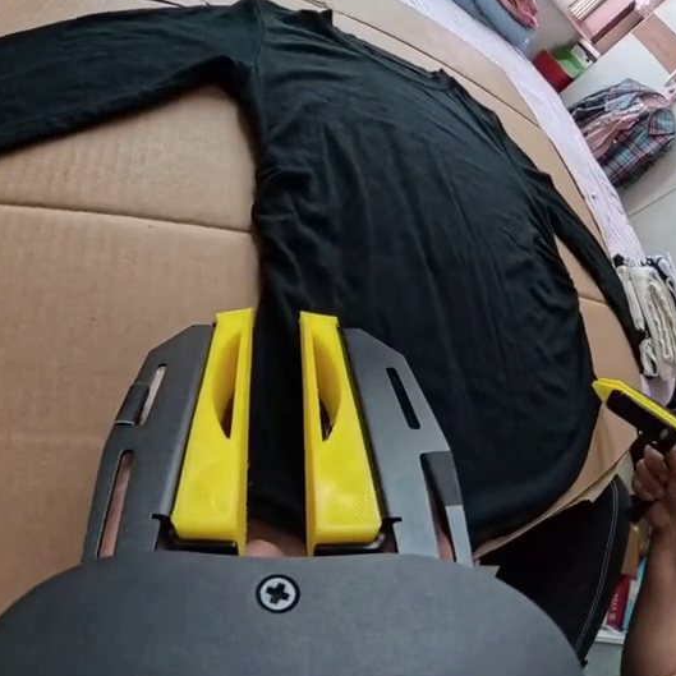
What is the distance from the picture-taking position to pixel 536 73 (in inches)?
67.00

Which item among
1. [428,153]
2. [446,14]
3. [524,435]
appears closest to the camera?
[524,435]

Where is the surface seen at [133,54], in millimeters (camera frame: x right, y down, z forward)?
(-208, -311, 271)

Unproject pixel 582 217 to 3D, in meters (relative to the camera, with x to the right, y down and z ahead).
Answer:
(0.710, -0.319, 0.883)

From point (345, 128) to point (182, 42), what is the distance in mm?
233

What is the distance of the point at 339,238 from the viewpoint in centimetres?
33.8

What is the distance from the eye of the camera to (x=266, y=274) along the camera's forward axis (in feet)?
0.921

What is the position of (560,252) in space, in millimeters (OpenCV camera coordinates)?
(468, -165, 671)

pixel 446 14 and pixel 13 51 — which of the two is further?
pixel 446 14

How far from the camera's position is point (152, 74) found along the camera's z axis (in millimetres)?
273

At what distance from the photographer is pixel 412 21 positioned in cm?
79.5

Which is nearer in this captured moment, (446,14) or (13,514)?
(13,514)

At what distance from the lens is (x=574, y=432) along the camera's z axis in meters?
0.501

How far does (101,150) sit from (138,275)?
0.421 ft

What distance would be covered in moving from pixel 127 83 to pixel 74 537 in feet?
1.286

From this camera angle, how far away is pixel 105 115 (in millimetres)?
237

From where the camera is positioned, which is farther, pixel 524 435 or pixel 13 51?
pixel 524 435

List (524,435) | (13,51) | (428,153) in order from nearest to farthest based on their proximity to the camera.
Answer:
(13,51)
(524,435)
(428,153)

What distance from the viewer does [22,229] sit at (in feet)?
0.605

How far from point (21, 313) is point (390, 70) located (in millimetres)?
685

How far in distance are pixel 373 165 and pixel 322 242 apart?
0.535ft

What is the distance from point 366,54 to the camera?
532 millimetres

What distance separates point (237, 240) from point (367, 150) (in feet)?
0.785
